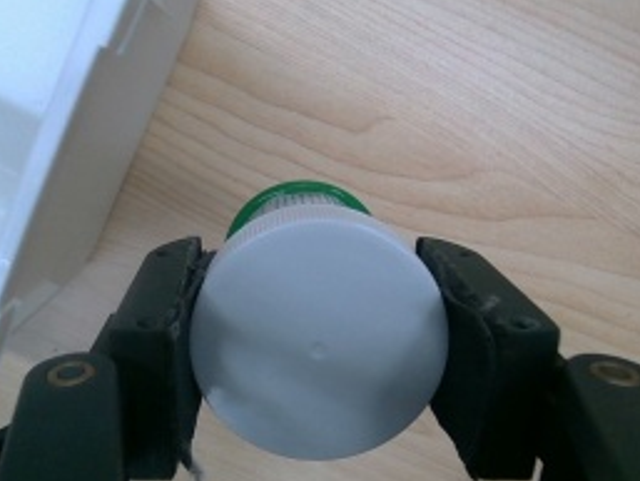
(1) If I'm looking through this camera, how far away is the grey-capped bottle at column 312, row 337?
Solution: Around 8.6 cm.
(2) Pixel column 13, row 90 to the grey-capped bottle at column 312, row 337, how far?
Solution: Around 22.3 cm.
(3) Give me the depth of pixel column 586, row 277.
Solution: Around 27.8 cm.
